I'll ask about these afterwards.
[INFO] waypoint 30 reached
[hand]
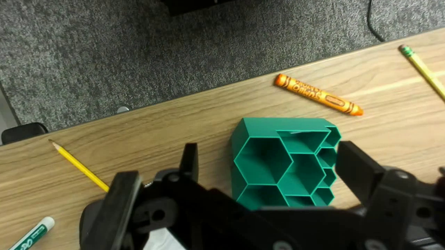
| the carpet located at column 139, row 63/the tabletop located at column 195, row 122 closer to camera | tabletop |
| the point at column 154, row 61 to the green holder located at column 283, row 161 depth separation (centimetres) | 79 |
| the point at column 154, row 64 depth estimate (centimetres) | 107 |
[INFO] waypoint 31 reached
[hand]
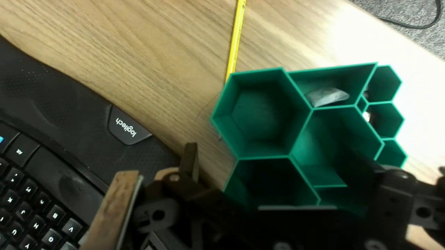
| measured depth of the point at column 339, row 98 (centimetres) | 19 |
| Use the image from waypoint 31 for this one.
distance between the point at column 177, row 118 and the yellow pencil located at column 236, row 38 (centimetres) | 10 |
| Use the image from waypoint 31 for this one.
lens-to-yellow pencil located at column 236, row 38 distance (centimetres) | 24 |
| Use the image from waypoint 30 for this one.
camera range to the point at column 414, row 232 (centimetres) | 34 |
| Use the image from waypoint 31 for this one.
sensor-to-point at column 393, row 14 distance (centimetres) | 92 |
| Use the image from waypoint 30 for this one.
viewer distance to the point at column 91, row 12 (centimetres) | 103 |
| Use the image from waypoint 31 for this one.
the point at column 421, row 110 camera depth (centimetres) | 22 |
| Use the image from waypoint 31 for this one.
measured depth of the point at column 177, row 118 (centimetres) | 25 |
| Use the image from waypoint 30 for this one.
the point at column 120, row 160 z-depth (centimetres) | 38 |
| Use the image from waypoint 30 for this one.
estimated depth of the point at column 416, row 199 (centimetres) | 10 |
